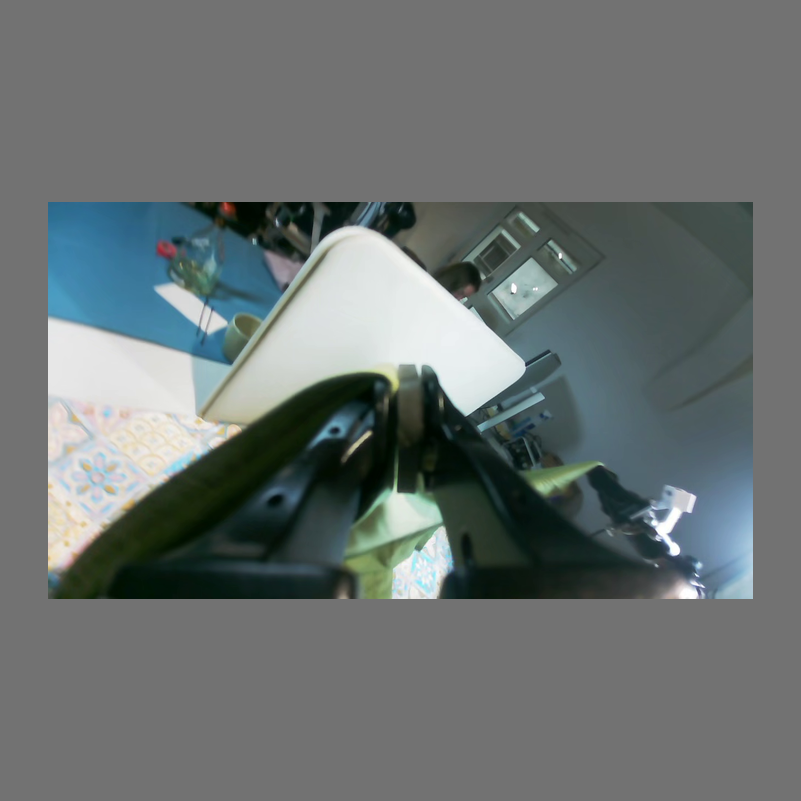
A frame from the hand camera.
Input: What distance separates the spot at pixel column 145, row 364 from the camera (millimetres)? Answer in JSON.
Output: {"estimate_mm": 530}
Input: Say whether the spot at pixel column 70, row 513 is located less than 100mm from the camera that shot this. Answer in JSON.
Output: {"estimate": false}
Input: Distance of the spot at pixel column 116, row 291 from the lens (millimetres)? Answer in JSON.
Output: {"estimate_mm": 579}
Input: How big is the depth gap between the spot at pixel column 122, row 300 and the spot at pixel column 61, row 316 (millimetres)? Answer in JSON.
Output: {"estimate_mm": 94}
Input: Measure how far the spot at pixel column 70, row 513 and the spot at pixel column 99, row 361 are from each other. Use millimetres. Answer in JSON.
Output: {"estimate_mm": 252}
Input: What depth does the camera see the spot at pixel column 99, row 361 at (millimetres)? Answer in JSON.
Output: {"estimate_mm": 482}
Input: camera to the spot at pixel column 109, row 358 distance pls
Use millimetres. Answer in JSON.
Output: {"estimate_mm": 496}
